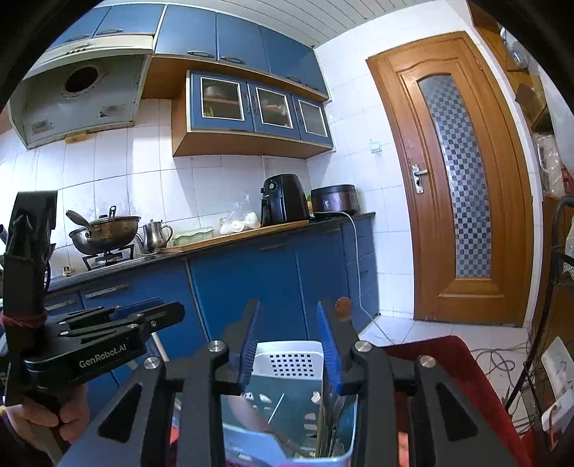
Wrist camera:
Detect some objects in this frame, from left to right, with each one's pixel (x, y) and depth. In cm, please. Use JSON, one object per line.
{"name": "gas stove", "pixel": [110, 258], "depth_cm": 64.1}
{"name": "metal kettle", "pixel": [154, 239], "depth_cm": 90.5}
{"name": "white plastic bag", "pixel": [241, 217], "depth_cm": 110.3}
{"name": "wooden cutting board", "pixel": [263, 231], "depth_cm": 83.4}
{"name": "black air fryer", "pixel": [283, 200], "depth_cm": 115.5}
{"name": "light blue plastic basket", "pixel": [286, 375], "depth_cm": 32.0}
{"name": "rice cooker", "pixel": [342, 197], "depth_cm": 133.9}

